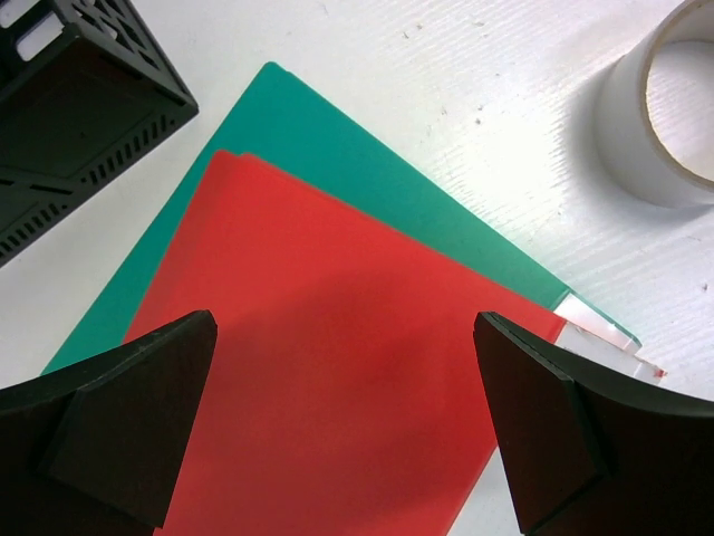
- In image pixels, stepping by dx = x of the tape roll minus x of the red folder at x=343, y=423 moves you which way, right or left?
Options: left | right
- right
- Should the gripper head right in the camera's view if it wants to get sideways closer to the tape roll?
Options: no | yes
- yes
